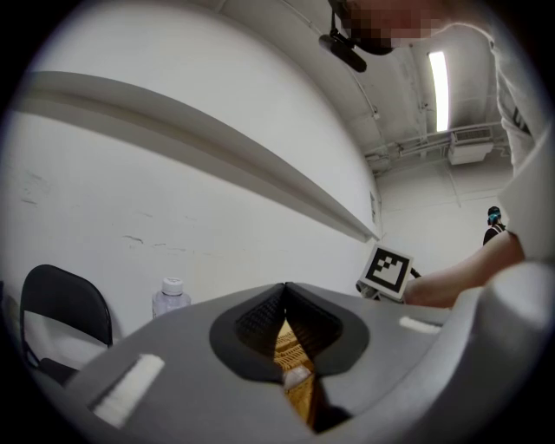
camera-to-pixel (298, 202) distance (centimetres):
91
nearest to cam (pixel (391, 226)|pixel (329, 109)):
pixel (329, 109)
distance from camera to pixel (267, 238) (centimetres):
69
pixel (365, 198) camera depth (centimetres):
167
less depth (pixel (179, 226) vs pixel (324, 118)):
pixel (179, 226)
